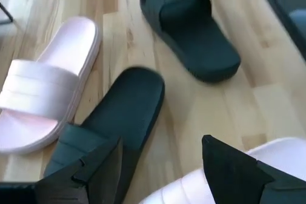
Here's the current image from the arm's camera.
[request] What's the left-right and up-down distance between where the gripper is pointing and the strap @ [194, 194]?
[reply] 4 cm to the right, then 9 cm down
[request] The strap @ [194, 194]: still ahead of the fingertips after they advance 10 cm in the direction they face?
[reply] no
